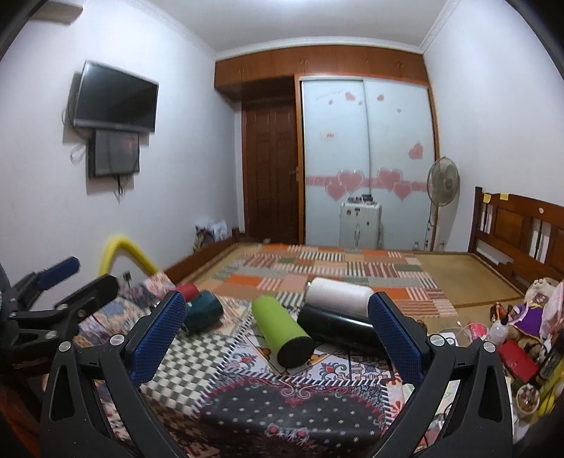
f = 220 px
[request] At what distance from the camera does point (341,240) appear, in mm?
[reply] 1940 millimetres.
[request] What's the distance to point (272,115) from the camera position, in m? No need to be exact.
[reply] 2.71 metres.
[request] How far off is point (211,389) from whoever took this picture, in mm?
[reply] 253 millimetres.
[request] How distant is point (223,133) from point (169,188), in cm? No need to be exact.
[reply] 127 centimetres.
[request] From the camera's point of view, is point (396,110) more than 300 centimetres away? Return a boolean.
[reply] False
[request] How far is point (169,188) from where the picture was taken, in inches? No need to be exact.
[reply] 67 inches.
